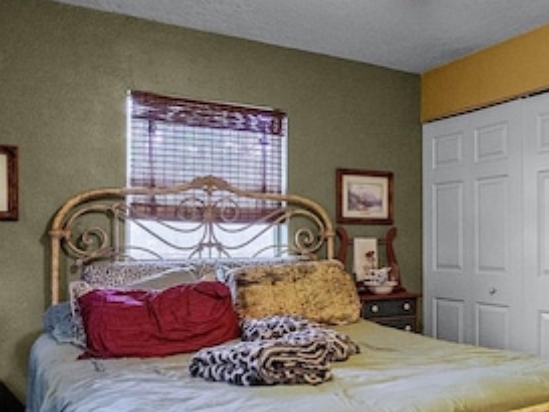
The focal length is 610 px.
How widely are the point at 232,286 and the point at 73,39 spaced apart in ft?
5.16

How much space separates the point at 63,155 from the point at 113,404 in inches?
76.8

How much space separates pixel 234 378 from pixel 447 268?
2.52 metres

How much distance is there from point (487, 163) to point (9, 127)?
2.75m

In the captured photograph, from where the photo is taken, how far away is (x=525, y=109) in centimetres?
352

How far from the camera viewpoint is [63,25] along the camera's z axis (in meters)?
3.51

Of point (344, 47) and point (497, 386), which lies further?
point (344, 47)

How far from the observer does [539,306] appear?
334 cm

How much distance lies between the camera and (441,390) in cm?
172

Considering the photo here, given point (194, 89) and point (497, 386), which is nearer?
point (497, 386)

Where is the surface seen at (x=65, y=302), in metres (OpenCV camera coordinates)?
(-1.05, 0.51, 3.32)

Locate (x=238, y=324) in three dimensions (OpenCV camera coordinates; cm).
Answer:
(-16, 59, 301)

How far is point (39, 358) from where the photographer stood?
284 cm

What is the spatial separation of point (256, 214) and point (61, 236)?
3.64 ft

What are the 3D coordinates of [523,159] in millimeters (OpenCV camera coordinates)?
(1524, -283, 3513)

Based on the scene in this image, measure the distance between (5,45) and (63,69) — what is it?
28cm

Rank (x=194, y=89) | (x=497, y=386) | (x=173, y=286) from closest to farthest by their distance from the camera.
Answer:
(x=497, y=386) < (x=173, y=286) < (x=194, y=89)

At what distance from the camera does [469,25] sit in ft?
11.4

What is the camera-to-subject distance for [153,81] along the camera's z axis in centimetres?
370

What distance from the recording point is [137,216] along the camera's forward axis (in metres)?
3.61

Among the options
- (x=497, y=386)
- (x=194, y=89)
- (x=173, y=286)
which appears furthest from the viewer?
(x=194, y=89)

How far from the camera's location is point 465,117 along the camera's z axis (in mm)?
4036

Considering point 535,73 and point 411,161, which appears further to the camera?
point 411,161
